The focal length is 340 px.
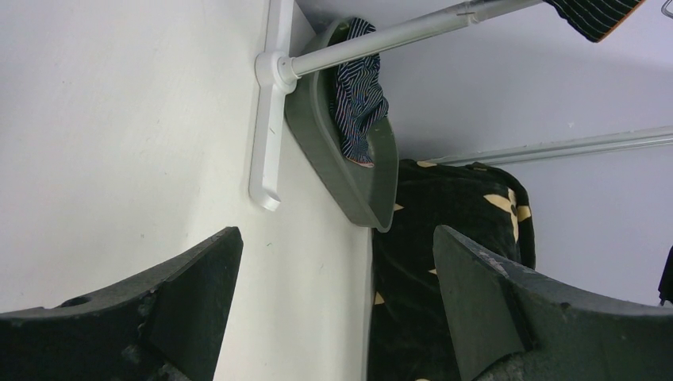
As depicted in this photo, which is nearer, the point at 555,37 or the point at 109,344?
the point at 109,344

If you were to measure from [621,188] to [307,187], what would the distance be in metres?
0.736

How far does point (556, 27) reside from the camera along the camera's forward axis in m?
0.571

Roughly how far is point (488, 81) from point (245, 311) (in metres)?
0.625

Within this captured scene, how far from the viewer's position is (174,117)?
0.315 meters

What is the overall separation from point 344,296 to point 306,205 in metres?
0.192

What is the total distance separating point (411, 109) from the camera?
2.609 ft

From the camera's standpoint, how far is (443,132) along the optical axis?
0.862 m

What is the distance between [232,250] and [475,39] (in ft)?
2.040

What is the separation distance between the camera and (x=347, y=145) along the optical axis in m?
0.631

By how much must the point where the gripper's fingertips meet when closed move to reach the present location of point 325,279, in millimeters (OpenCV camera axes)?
(-24, 121, 393)

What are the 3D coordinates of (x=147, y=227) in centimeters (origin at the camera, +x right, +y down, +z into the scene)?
(-16.0, 2.9, 27.9)

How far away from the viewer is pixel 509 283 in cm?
8.6

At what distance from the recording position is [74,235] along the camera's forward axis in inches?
9.07

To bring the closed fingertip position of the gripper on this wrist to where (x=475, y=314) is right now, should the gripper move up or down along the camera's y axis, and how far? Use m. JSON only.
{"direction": "down", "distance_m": 0.019}

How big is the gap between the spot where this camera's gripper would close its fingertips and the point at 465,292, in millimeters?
58

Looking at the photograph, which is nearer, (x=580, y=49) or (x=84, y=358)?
(x=84, y=358)

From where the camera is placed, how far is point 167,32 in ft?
1.040

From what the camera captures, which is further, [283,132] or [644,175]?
[644,175]

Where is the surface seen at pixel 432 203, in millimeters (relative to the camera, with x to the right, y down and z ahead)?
(188, 25, 716)

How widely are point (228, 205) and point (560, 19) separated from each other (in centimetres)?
59.8

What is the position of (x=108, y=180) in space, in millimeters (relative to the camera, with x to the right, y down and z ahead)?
(-175, -8, 254)

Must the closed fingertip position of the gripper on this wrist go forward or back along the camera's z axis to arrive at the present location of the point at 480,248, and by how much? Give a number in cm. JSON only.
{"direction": "back", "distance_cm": 3.3}

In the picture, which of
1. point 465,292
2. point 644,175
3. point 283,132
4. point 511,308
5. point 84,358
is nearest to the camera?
point 84,358

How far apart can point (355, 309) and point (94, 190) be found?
0.487 meters

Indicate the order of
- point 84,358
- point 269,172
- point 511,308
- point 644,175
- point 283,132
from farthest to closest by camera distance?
point 644,175 → point 283,132 → point 269,172 → point 511,308 → point 84,358

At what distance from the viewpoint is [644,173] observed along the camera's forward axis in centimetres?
76.6
